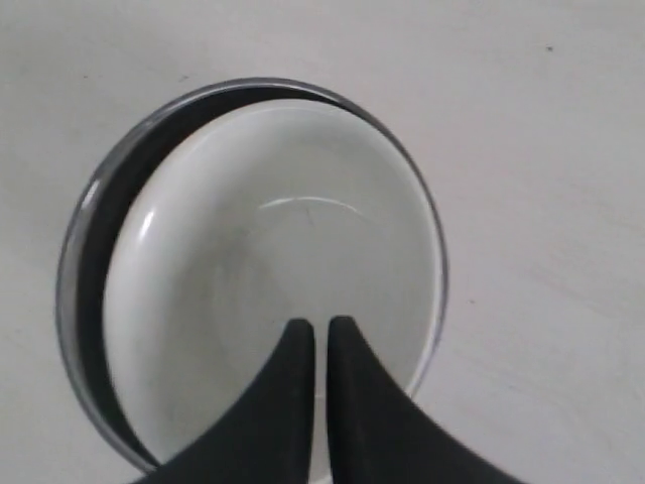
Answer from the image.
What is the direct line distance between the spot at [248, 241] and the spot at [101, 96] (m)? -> 0.14 metres.
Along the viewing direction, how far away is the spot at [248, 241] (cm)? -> 23 centimetres.
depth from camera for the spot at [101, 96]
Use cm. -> 29 centimetres.
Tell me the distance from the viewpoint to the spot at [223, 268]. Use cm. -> 23 centimetres.
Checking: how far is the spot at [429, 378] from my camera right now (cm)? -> 22 centimetres.
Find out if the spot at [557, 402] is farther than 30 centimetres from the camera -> No.
